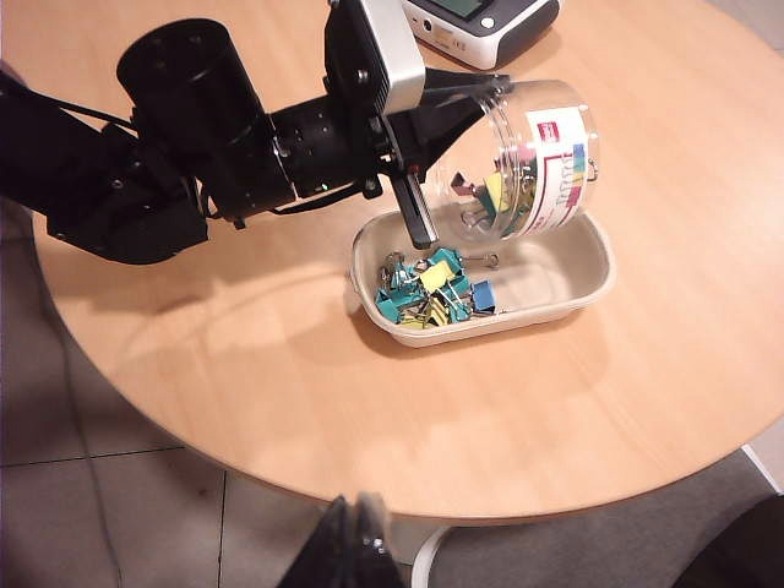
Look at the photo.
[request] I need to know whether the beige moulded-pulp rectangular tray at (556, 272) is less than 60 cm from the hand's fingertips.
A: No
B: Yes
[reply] B
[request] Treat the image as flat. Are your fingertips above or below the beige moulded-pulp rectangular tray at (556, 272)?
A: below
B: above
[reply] A
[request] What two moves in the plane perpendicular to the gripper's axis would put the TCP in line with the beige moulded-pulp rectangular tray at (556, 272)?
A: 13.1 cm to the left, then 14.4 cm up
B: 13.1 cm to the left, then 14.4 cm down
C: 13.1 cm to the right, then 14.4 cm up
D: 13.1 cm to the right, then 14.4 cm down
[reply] D
